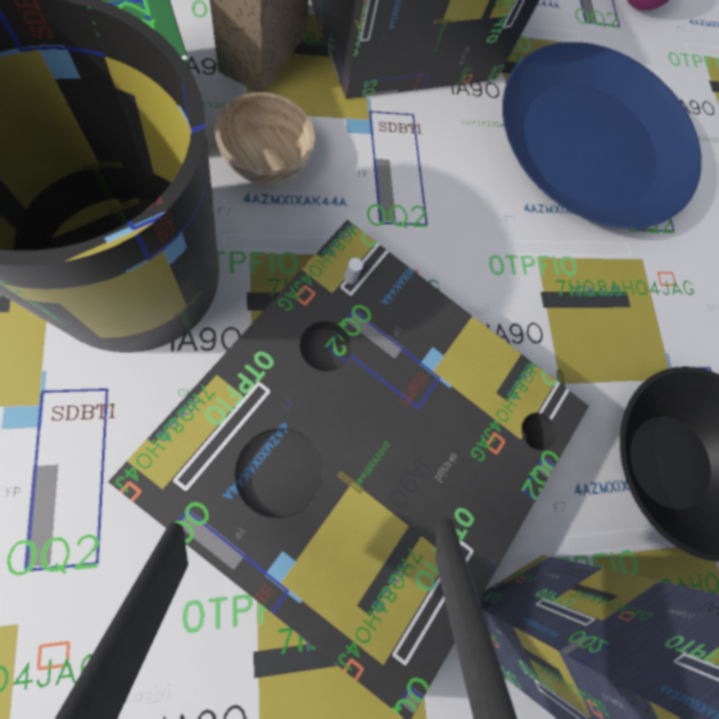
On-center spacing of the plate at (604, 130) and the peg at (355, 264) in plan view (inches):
8.0
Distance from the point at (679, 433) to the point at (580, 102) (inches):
8.9
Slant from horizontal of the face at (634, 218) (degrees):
34
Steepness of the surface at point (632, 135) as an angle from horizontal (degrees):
0
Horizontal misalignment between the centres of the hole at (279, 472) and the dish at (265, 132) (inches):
7.0
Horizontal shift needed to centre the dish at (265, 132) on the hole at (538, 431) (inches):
8.2
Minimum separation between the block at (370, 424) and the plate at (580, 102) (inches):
4.0
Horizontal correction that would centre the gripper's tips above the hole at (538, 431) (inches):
4.8
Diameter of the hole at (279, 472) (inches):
1.5
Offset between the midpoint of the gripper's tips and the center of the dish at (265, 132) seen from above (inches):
8.0
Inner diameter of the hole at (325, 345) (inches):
1.0
